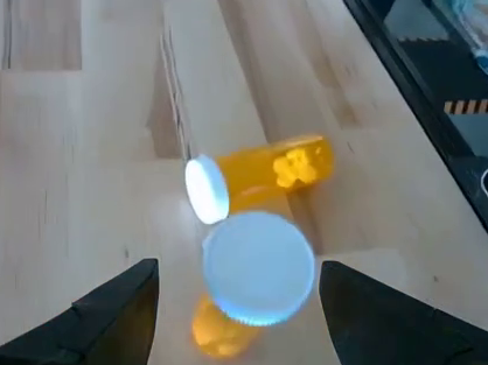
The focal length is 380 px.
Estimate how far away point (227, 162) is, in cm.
15.2
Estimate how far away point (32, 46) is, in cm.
20.5
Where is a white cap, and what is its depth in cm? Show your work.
Pixel: (258, 254)
Edges: (259, 212), (259, 325)
Apparent size = 325 - 212 = 113 px
True size ~ 2.5 cm
Depth = focal length * true size / apparent size = 380 * 2.5 / 113 = 8.4 cm
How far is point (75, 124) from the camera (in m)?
0.180
